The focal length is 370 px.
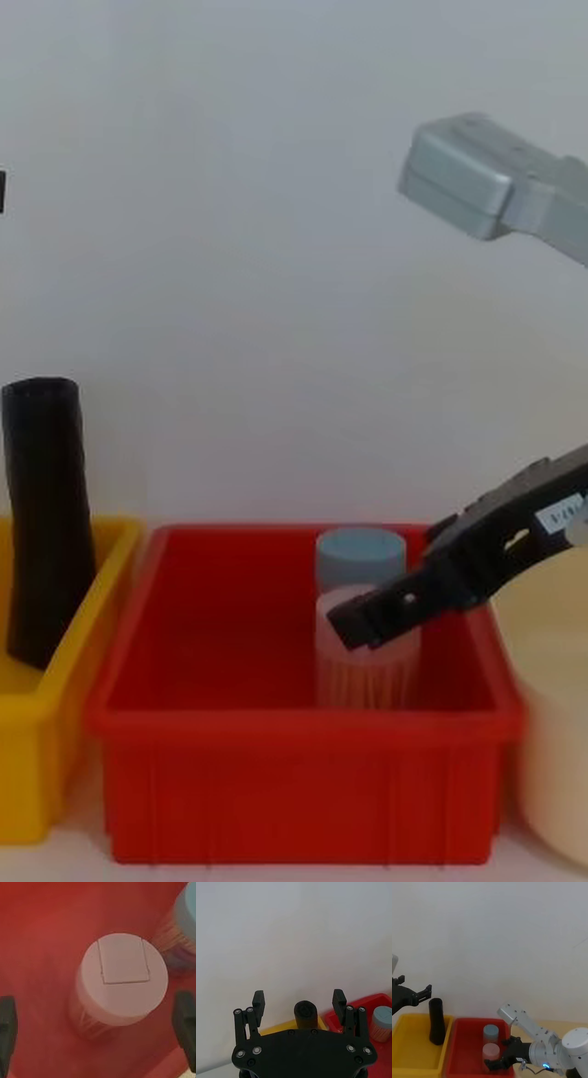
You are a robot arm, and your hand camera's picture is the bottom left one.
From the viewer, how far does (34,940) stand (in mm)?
290

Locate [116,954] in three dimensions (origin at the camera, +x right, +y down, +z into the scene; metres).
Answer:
(0.010, -0.015, 0.209)

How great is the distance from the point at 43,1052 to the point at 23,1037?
19 millimetres

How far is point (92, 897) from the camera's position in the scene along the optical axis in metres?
0.31

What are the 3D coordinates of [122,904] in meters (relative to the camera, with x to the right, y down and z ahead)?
(0.021, -0.065, 0.313)

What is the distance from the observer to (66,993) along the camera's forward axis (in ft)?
0.93

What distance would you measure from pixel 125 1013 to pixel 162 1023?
0.312 feet

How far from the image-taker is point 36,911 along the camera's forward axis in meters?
0.30

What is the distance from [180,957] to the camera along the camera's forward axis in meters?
0.27

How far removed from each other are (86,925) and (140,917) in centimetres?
4.8

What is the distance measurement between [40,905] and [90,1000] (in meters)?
0.13

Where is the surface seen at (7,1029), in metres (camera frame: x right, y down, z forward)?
(-0.038, 0.021, 0.159)

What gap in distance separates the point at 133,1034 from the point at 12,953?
0.11 m

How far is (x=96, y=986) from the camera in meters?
0.20

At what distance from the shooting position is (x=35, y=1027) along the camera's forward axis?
0.27 m

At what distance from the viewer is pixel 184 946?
0.834 feet

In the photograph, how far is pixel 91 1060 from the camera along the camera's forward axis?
0.894ft

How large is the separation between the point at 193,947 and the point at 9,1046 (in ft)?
0.48
